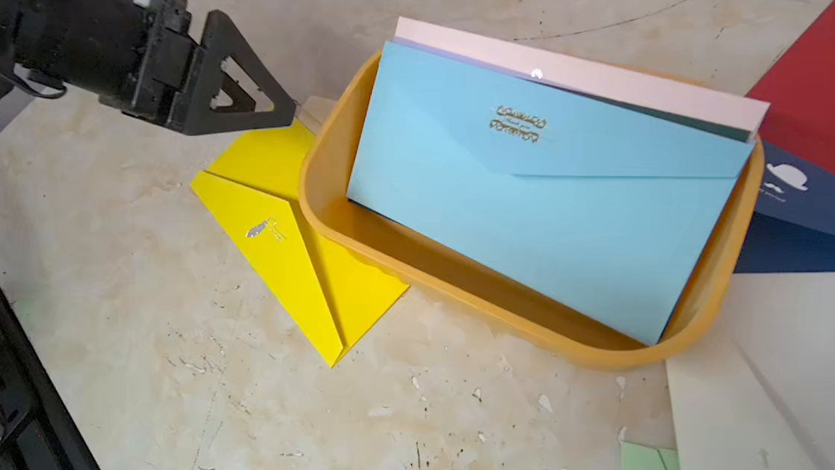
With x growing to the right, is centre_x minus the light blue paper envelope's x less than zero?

yes

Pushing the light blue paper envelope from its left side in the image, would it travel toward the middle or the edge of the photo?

the edge

